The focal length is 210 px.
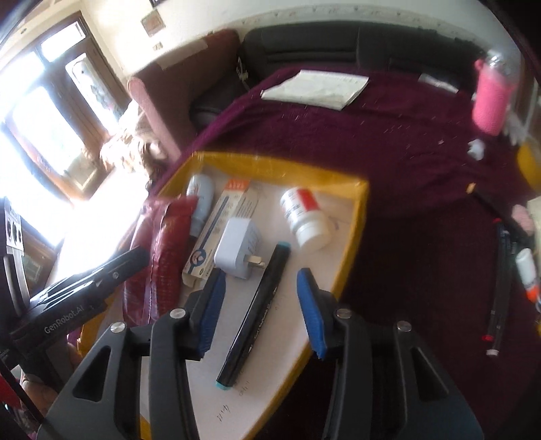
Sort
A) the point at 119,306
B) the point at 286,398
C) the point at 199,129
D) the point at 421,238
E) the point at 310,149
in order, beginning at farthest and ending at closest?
the point at 199,129 > the point at 310,149 > the point at 119,306 > the point at 421,238 > the point at 286,398

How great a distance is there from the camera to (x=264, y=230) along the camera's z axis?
8.23 inches

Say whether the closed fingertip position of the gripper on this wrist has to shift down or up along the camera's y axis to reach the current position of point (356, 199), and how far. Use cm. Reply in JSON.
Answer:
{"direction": "up", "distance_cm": 5.7}

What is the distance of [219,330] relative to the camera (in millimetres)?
167

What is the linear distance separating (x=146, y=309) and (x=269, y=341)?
12.3 cm

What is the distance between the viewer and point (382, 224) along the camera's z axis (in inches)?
7.15

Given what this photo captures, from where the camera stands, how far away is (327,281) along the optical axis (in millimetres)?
163

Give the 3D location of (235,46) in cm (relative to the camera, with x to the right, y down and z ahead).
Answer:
(-18.9, -133.5, 114.7)

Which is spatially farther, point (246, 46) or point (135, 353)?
point (246, 46)

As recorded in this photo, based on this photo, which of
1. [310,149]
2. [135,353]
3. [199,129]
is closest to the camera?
[135,353]

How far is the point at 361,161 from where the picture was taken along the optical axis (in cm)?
23.1

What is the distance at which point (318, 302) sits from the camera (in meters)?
0.087

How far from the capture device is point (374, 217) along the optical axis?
0.618 feet

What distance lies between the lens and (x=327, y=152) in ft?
0.835

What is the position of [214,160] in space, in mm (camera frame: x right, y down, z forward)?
(-57, -78, 250)

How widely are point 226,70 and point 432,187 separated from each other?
1512 millimetres

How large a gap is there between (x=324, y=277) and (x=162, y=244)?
152mm

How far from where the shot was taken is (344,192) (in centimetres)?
17.7

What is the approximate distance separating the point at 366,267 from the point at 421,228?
7.6 cm

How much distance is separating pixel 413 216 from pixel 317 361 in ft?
0.547

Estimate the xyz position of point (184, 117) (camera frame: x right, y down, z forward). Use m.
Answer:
(-0.472, -0.656, 1.116)

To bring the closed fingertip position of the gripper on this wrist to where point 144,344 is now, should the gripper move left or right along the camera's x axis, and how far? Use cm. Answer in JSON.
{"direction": "left", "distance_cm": 4.8}

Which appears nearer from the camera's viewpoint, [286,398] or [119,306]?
[286,398]

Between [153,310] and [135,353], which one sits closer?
[135,353]

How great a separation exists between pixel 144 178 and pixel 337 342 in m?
1.951

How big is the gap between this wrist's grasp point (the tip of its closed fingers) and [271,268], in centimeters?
5.0

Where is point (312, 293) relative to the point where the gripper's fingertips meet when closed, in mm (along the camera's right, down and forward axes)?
(24, -3, -36)
